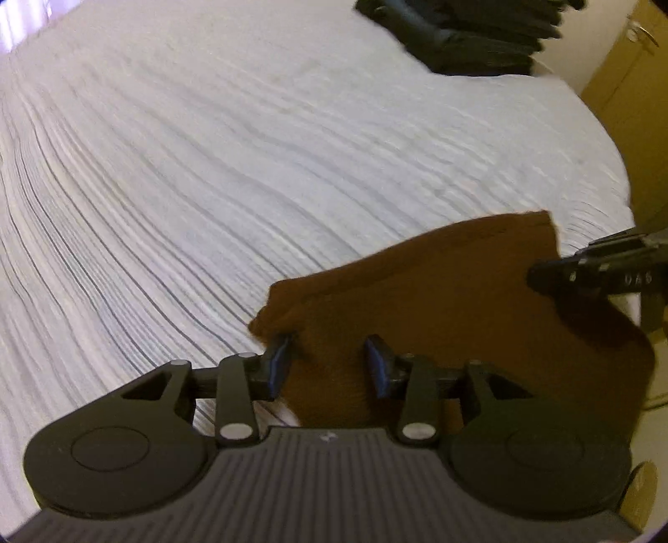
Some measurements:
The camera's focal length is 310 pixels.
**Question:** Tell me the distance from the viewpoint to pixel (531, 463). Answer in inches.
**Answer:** I'd estimate 1.9 in.

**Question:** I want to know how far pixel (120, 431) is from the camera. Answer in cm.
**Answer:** About 5.5 cm from the camera.

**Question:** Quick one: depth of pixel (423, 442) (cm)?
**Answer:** It's about 6.1 cm away.

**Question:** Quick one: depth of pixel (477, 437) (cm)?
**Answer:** 6.0 cm.

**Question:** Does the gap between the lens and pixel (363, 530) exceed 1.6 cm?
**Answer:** Yep.

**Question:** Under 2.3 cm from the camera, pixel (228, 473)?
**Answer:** Nope.

